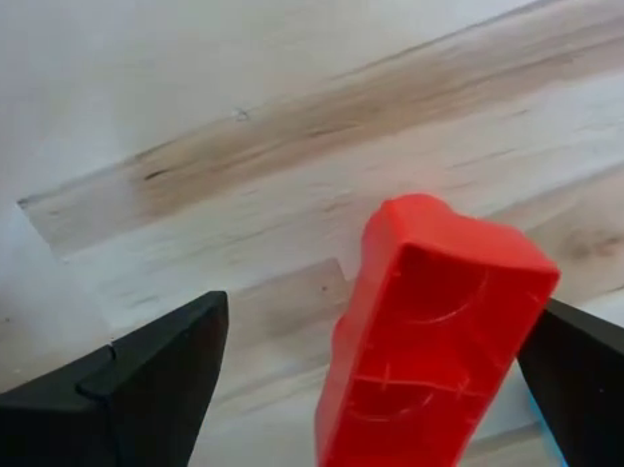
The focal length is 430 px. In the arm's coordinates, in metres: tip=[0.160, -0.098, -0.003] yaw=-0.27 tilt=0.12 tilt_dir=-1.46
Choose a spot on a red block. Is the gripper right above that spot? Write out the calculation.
Red block: pixel (434, 335)
Going straight down, the gripper lands at: (371, 306)
Error right in the picture ≈ 0.008 m
Error up in the picture ≈ 0.011 m (measured in the arm's xy plane; from this camera angle, the point appears below the landing spot)
Picture right, in the arm's axes = (cos(yaw), sin(yaw)) = (cos(-0.27), sin(-0.27)) = (0.964, -0.267)
Picture up, in the arm's axes = (-sin(yaw), cos(yaw)) = (0.267, 0.964)
Move = error right * picture right + error up * picture up = 0.008 * (0.964, -0.267) + 0.011 * (0.267, 0.964) = (0.011, 0.008) m
Target = tip + move = (0.160, -0.098) + (0.011, 0.008) = (0.171, -0.090) m
Length of the move = sqrt(0.011^2 + 0.008^2) = 0.014 m
Lined up (within 0.02 m)? 0.014 < 0.02, so yes
